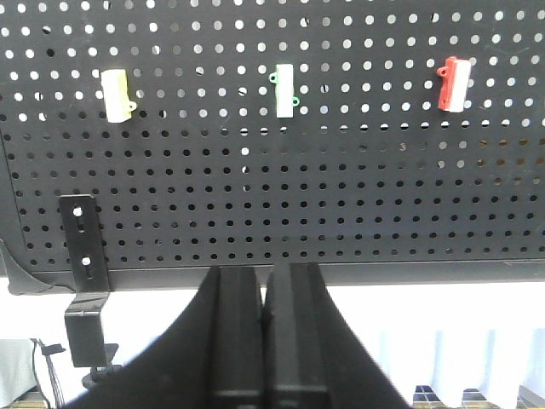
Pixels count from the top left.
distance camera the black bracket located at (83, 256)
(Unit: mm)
Depth: 368 mm.
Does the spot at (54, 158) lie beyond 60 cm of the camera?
no
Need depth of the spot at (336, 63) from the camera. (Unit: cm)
Close to 31.8 cm.
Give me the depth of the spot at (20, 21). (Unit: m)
Roughly 0.311 m.
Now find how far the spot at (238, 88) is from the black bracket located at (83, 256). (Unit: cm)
About 19.9 cm, straight-line.
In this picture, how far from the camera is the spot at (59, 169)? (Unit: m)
It's roughly 0.348 m from the lens.
